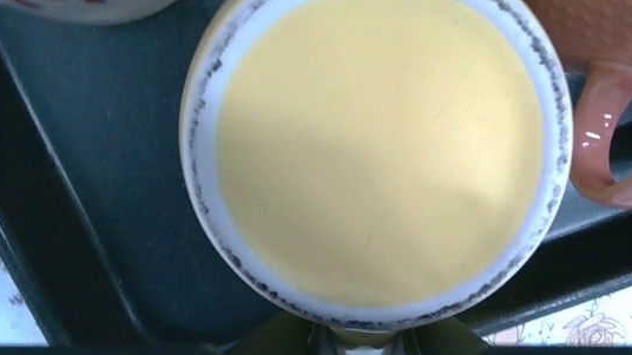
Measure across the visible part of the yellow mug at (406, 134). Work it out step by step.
Physical span ≈ 5.7 cm
Opposite edges: (180, 134), (568, 134)
Span in pixels = 568 − 180 = 388 px
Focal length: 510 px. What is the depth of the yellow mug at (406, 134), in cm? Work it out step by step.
Distance = focal length × physical span ÷ span in pixels = 510 × 5.7 ÷ 388 = 7.5 cm
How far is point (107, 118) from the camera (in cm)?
16.7
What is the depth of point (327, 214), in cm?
7.6
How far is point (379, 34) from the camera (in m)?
0.07
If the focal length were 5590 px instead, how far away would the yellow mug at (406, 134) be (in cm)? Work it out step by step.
Distance = focal length × physical span ÷ span in pixels = 5590 × 5.7 ÷ 388 = 82.1 cm
